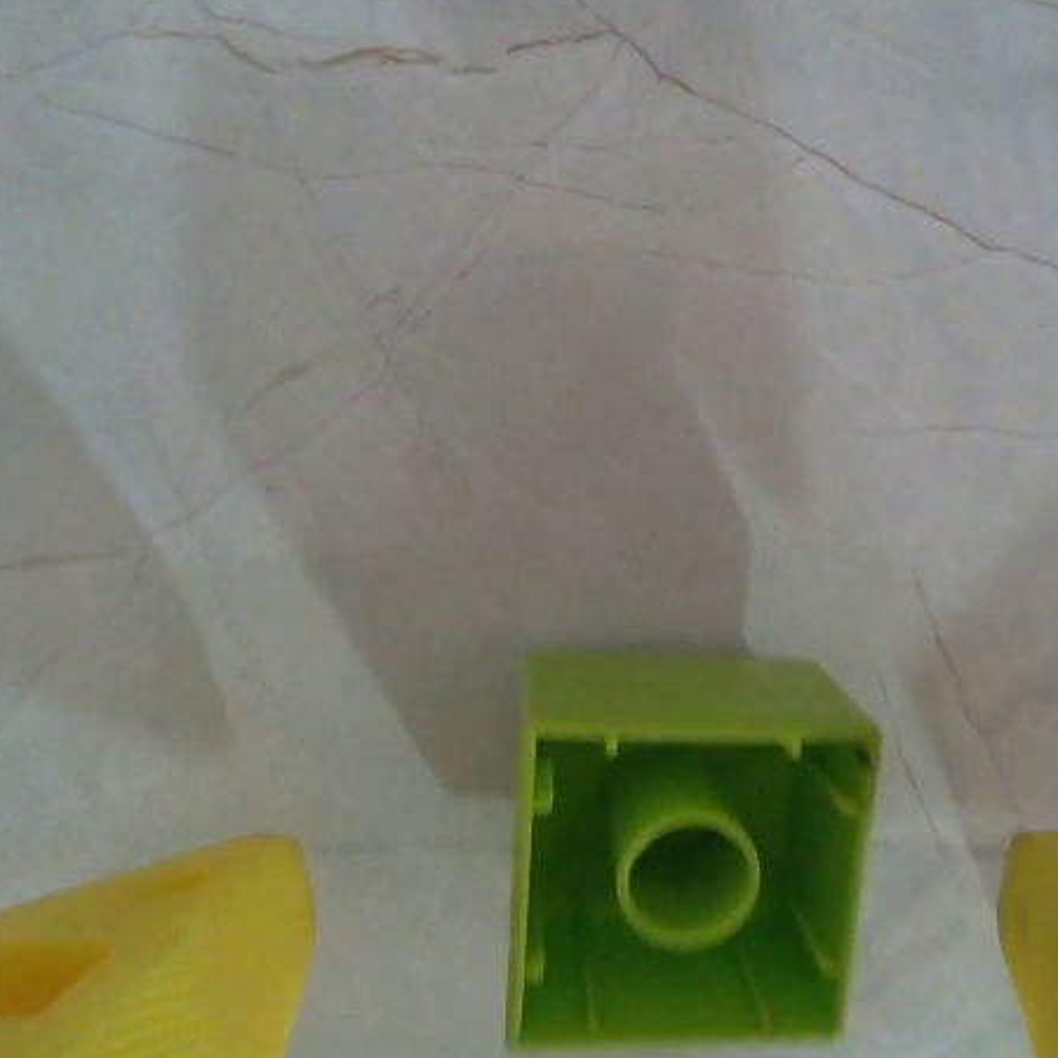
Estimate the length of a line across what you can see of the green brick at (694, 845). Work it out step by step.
True size ≈ 3.7 cm
Opposite edges: (685, 1040), (703, 658)
Size in pixels = √((703 − 685)² + (1040 − 658)²) = 382 px
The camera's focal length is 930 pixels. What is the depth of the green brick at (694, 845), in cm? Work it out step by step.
Distance = focal length × true size / size in pixels = 930 × 3.7 / 382 = 9.0 cm
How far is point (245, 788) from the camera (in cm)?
9.9
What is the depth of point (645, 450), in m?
0.097
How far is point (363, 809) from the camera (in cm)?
10.1
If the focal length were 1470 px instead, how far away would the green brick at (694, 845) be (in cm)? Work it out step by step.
Distance = focal length × true size / size in pixels = 1470 × 3.7 / 382 = 14.2 cm
